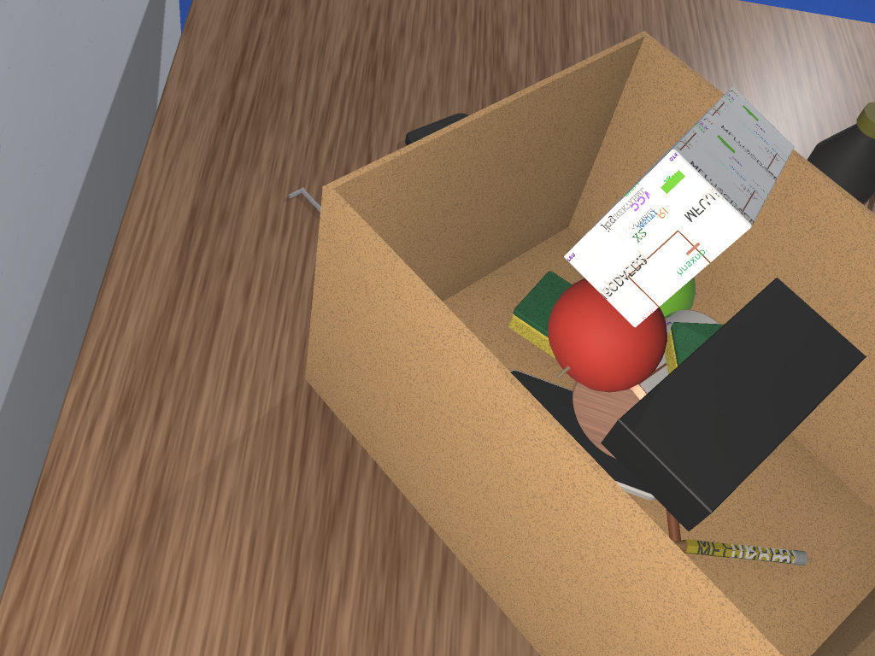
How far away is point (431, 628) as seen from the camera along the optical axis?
2.221ft

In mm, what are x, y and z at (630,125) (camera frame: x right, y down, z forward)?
(155, -163, 793)

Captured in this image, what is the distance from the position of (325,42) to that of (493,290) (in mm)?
347

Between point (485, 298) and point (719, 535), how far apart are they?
271mm

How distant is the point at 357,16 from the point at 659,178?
0.603m

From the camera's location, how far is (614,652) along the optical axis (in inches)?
23.30

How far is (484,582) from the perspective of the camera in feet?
2.277

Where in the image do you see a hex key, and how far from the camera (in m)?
[307, 196], 0.883 m

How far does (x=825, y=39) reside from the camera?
3.792 ft

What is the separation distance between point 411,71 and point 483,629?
1.891 ft

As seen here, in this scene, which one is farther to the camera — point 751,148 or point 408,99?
point 408,99

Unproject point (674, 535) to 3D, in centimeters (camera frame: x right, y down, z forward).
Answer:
(17.4, 15.3, 72.2)

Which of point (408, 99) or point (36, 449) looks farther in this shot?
point (408, 99)

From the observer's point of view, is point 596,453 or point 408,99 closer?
point 596,453

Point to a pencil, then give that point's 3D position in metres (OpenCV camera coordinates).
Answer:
(742,552), at (0.225, 0.165, 0.727)

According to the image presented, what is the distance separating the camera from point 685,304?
768 mm

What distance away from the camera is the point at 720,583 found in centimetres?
72.7

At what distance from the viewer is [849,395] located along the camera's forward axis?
29.46 inches

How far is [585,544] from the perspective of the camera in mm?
558
